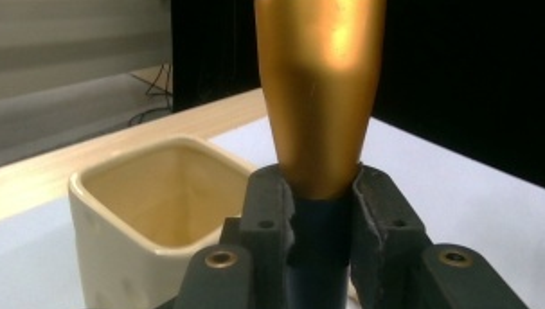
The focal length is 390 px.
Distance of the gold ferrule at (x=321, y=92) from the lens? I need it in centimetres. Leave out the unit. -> 7.6
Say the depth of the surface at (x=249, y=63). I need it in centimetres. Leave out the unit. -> 131.4
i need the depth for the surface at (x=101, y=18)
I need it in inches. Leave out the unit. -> 57.0
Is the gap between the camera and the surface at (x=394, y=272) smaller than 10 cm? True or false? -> true
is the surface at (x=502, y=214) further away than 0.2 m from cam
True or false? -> true
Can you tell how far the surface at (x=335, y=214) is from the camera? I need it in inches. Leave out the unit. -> 3.3
